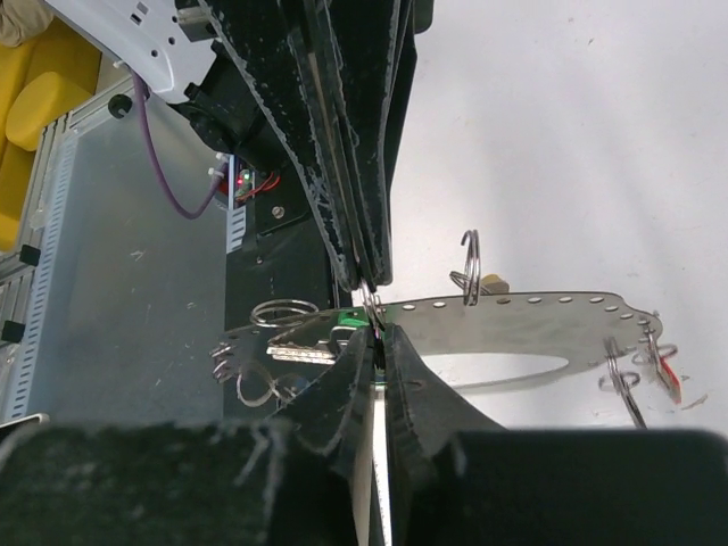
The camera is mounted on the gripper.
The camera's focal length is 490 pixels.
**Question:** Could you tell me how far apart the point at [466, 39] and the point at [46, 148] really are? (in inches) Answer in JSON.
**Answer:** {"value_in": 30.8}

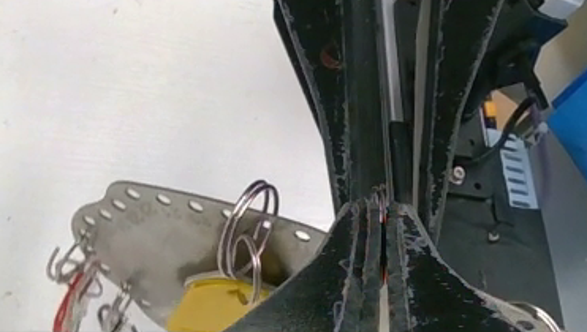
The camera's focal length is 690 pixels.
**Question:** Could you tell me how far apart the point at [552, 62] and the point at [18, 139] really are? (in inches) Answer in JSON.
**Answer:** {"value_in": 18.3}

